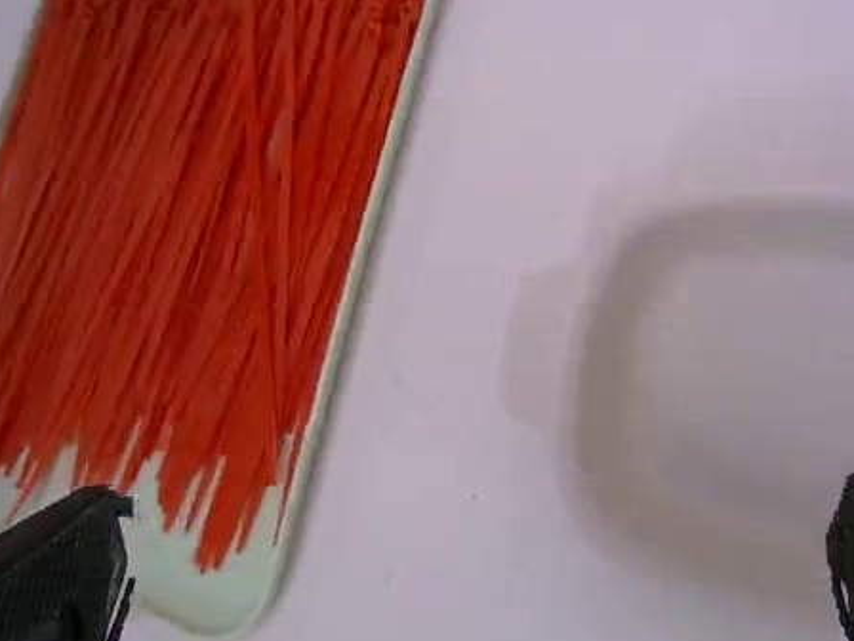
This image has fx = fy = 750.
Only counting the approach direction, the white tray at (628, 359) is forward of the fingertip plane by 18.5 centimeters.
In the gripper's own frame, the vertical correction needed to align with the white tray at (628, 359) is 10.0 centimeters down.
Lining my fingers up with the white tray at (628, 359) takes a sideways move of 6.0 centimeters to the right.
